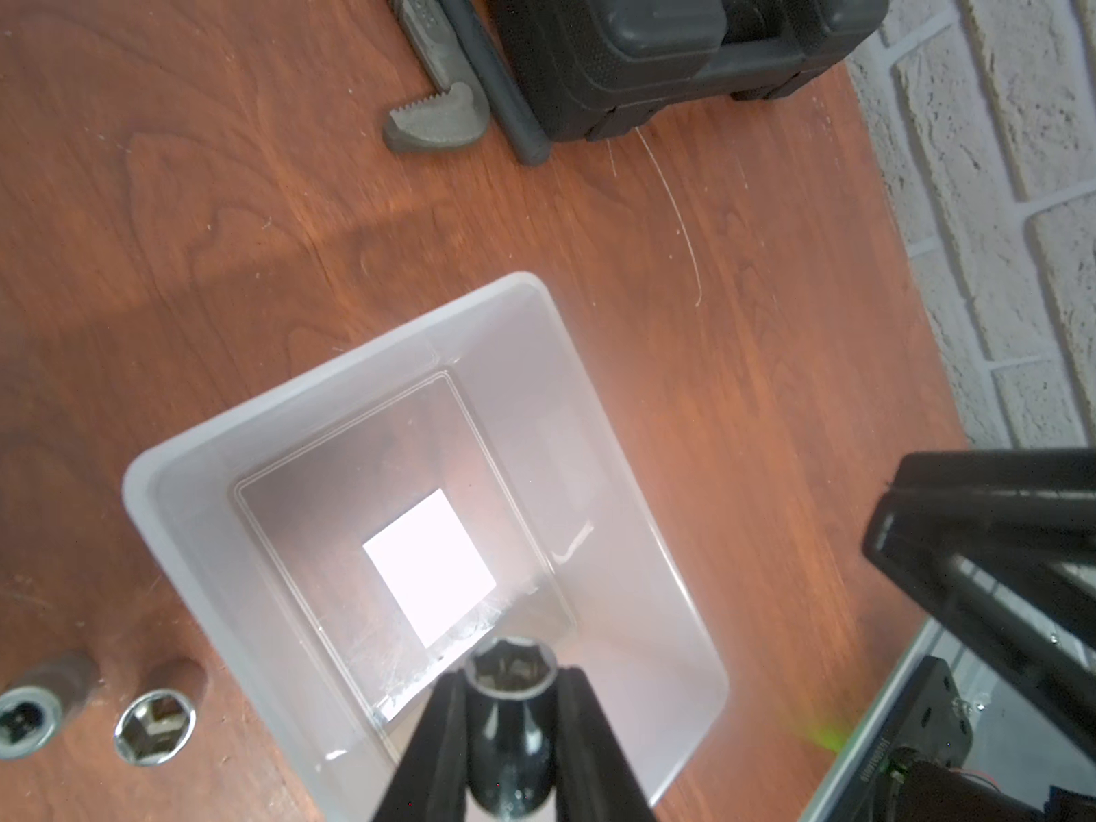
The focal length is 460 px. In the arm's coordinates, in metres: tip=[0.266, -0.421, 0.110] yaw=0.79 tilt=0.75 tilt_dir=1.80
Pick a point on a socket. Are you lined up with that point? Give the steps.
Socket: at (509, 718)
Going straight down, the gripper lands at: (515, 682)
Gap right in the image ≈ -0.008 m
Gap up in the image ≈ 0.000 m
Image right, in the arm's axes = (cos(yaw), sin(yaw)) = (cos(0.79), sin(0.79)) = (0.704, 0.710)
Image up, in the arm's axes = (-sin(yaw), cos(yaw)) = (-0.710, 0.704)
Move = gap right × image right + gap up × image up = -0.008 × (0.704, 0.710) + 0.000 × (-0.710, 0.704) = (-0.006, -0.006) m
Target = tip + move = (0.266, -0.421) + (-0.006, -0.006) = (0.260, -0.427) m
Distance to move = √((-0.006)² + (-0.006)²) = 0.008 m
Lined up (within 0.02 m)? 0.008 < 0.02, so yes
